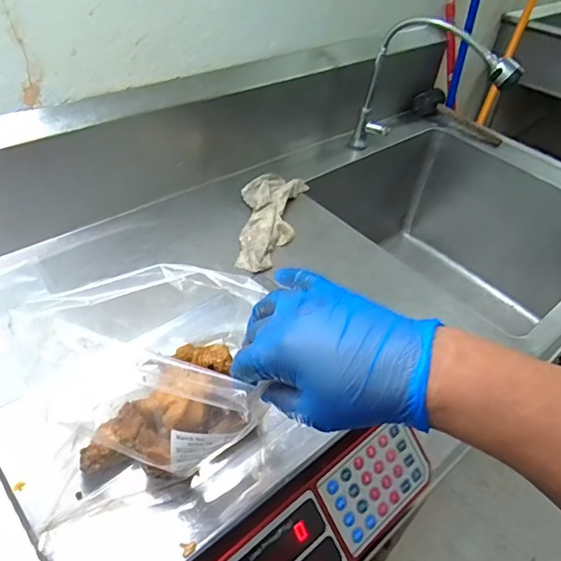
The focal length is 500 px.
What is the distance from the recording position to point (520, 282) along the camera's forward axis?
139.8cm

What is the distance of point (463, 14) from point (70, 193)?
1.053m

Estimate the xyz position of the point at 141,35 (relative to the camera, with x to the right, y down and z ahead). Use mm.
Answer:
(-218, -385, 786)

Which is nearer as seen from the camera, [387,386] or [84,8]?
[387,386]

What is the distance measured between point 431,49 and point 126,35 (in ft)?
2.849

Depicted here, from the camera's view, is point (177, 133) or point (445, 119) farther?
point (445, 119)

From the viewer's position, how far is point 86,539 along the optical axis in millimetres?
415

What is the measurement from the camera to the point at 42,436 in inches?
17.93

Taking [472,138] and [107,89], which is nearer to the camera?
[107,89]

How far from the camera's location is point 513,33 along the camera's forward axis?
58.16 inches

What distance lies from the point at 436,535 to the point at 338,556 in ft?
3.813

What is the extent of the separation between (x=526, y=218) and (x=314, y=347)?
1171 mm

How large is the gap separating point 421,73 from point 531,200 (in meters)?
0.449

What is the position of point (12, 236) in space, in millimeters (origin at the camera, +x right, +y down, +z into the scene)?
(-436, -71, 813)

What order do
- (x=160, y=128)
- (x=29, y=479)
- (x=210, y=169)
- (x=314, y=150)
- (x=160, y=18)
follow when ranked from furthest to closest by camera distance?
1. (x=314, y=150)
2. (x=210, y=169)
3. (x=160, y=128)
4. (x=160, y=18)
5. (x=29, y=479)

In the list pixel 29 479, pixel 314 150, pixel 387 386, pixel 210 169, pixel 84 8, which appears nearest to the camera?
pixel 387 386

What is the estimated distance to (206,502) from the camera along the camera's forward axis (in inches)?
18.64

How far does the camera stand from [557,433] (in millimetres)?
273

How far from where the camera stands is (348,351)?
296mm

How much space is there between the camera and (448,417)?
28.6cm

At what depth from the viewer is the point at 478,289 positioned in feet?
4.736

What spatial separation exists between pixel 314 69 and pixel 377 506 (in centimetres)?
92.9

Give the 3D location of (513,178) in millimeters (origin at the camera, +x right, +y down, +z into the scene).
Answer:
(580, -254, 1246)
